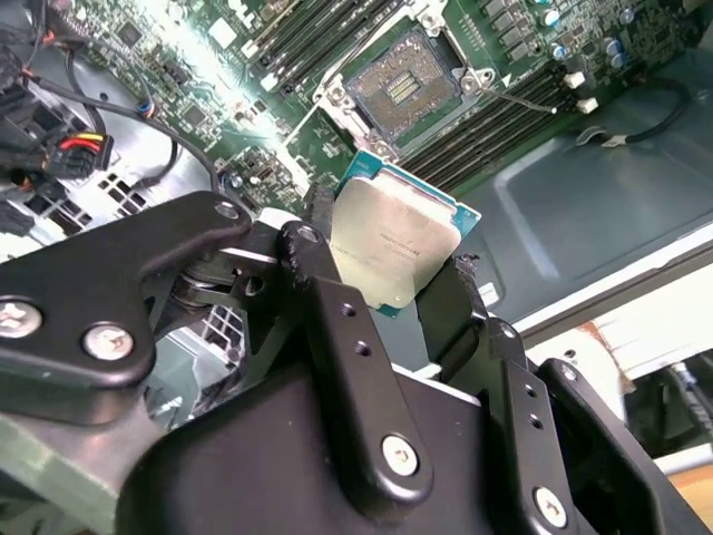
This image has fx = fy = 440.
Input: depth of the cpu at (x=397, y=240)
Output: Approx. 14.4 cm
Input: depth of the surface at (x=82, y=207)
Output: Approx. 29.0 cm
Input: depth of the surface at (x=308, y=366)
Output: Approx. 7.8 cm
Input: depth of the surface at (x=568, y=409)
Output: Approx. 10.4 cm
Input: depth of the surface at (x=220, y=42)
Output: Approx. 27.2 cm
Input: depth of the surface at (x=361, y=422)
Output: Approx. 6.3 cm
